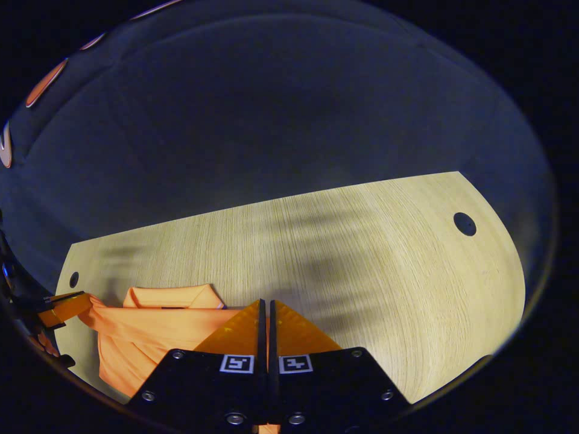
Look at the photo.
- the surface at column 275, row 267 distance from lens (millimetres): 236
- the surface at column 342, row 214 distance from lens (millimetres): 285
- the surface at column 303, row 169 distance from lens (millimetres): 254
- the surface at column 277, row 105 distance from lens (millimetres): 161
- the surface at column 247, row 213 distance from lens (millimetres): 308
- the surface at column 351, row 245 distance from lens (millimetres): 246
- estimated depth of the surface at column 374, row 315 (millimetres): 175
